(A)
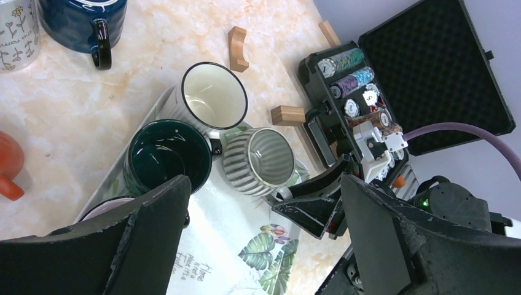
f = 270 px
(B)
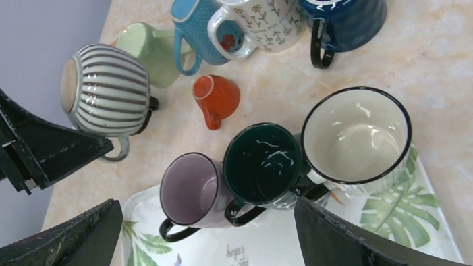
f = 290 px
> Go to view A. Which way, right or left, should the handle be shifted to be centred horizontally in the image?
Right
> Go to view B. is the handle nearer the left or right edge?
Right
